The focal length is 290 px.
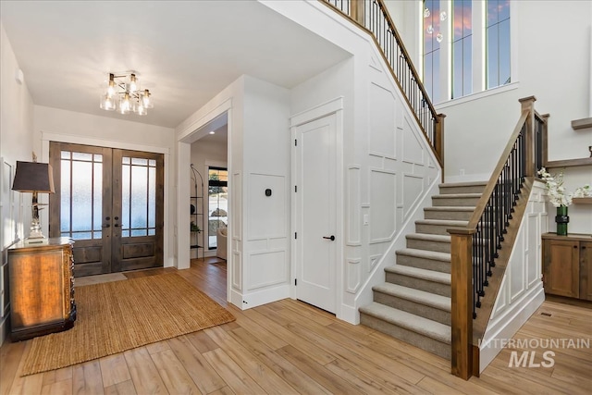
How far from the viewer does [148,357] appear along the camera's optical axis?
8.54 ft

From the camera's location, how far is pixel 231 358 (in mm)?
2586

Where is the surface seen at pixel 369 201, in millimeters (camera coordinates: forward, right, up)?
(3475, 878, -44)

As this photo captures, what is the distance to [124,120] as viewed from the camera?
5.81 meters

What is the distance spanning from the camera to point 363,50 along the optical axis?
346 cm

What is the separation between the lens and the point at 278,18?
2695 millimetres

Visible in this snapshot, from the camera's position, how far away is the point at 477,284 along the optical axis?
250 cm

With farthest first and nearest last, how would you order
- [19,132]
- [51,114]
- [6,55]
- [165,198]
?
1. [165,198]
2. [51,114]
3. [19,132]
4. [6,55]

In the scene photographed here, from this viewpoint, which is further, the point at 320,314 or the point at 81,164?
the point at 81,164

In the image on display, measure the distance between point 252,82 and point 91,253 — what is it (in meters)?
4.52

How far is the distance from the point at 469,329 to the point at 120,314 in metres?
3.73

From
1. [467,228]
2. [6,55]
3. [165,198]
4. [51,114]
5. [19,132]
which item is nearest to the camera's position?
[467,228]

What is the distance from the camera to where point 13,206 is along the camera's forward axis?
3.34 metres

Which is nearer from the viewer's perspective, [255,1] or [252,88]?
[255,1]

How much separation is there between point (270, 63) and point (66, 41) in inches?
84.4

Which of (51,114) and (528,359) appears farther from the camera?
(51,114)

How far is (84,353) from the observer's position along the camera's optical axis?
8.67 ft

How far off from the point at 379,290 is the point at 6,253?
3943 mm

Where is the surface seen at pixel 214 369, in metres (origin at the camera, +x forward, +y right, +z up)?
(2.42, -0.68, -1.43)

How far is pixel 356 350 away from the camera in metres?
2.70

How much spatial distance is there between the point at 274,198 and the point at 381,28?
298 centimetres

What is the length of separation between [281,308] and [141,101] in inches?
136

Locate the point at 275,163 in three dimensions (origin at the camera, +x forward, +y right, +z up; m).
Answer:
(4.09, -0.29, 0.48)
